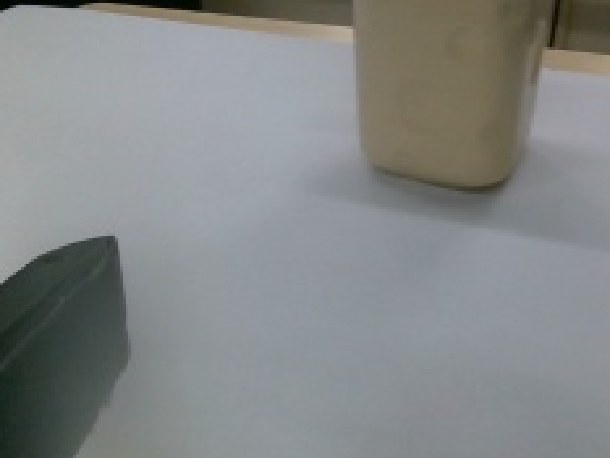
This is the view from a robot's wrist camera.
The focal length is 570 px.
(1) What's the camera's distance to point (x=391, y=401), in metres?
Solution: 0.190 m or so.
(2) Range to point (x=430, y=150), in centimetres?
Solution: Looks like 27.5 cm.
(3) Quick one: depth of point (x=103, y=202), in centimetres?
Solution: Around 30.7 cm.
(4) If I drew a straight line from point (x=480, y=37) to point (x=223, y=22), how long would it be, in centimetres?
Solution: Straight line: 45.4 cm.
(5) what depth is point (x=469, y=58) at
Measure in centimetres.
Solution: Depth: 23.8 cm.
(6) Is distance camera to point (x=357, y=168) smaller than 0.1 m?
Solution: no
